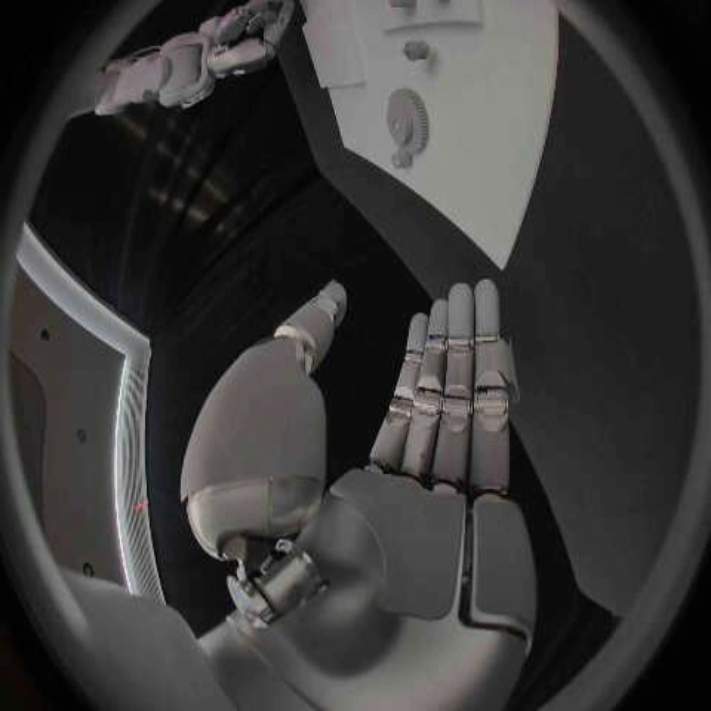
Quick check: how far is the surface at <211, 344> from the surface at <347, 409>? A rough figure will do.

33 in

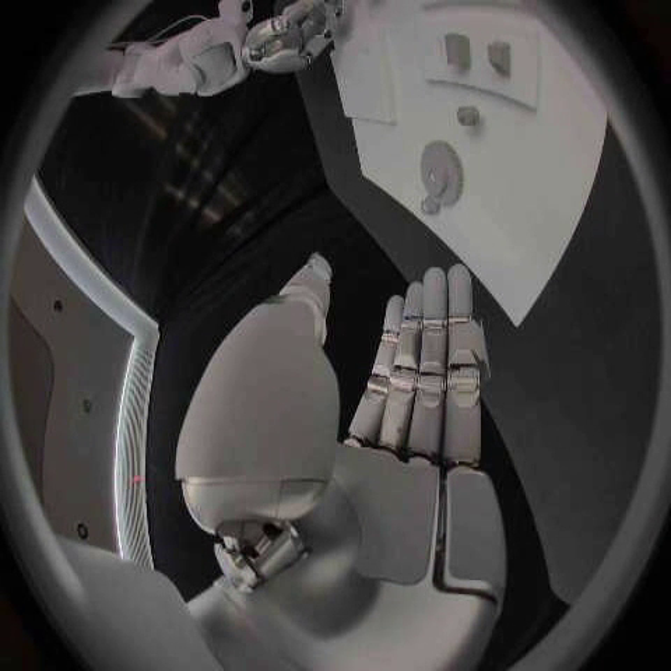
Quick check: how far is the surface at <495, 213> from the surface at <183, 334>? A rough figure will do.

61 in

